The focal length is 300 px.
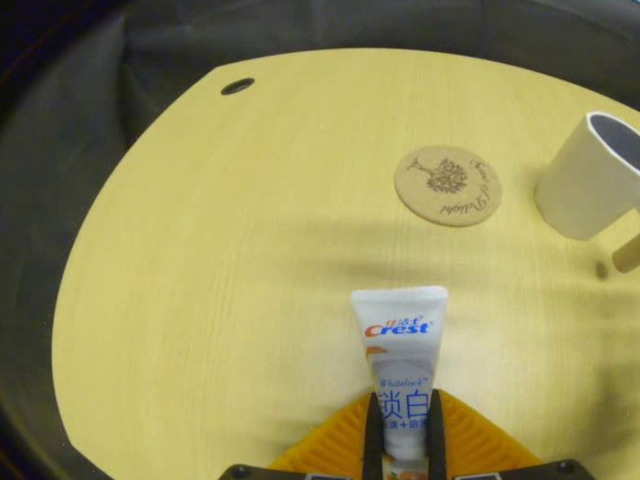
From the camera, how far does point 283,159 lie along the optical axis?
26.1cm

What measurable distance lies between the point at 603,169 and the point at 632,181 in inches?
0.83

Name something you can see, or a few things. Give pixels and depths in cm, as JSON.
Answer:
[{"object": "bench", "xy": [223, 259], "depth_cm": 22.0}, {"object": "toothpaste", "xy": [401, 369], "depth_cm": 10.7}, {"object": "cup", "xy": [599, 175], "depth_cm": 11.5}]

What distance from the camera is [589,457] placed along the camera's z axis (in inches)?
3.15

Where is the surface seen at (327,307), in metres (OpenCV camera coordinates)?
(0.004, 0.050, 0.186)

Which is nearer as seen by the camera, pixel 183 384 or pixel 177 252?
pixel 183 384

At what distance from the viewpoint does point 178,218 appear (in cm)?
25.3

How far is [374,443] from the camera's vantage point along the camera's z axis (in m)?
0.086

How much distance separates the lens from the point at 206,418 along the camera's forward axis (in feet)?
0.533

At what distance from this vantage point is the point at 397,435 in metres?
0.100

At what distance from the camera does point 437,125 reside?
25.4 centimetres

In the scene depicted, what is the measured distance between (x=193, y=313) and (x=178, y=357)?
0.040 m

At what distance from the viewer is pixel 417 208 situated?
207 millimetres

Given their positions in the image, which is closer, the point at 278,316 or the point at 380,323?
the point at 380,323

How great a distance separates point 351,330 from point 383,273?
0.160 ft

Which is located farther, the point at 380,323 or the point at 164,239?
the point at 164,239

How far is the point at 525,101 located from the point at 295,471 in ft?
1.432

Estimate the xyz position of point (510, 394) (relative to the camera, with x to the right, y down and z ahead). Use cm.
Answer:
(11.6, 11.1, 13.1)
